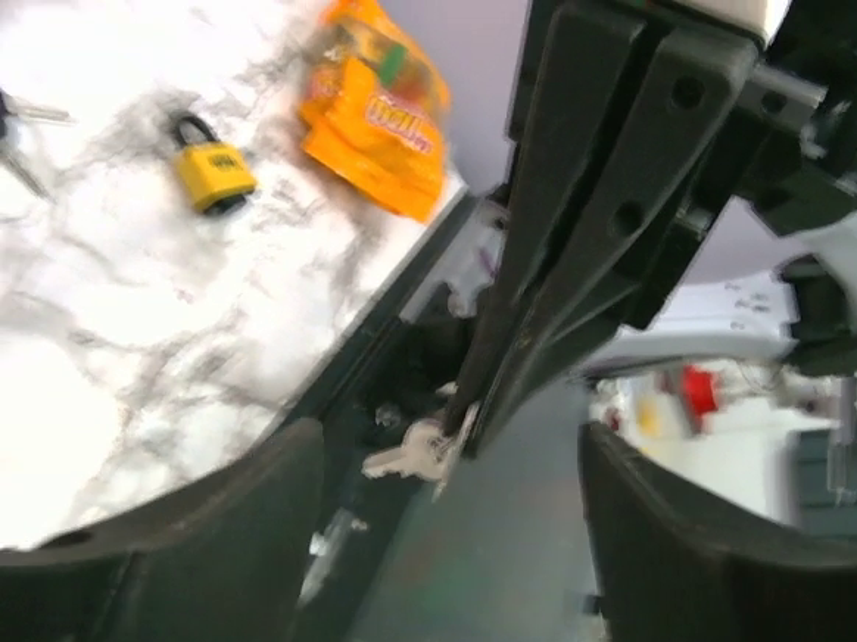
Q: hmm, the orange snack packet at [377, 102]... left of my hand or right?
A: left
Q: would 67 millimetres of forward travel leave the gripper short of the marble at [165, 332]
Return a boolean.
A: true
Q: Camera view: the marble at [165, 332] left or right of the gripper?
A: left
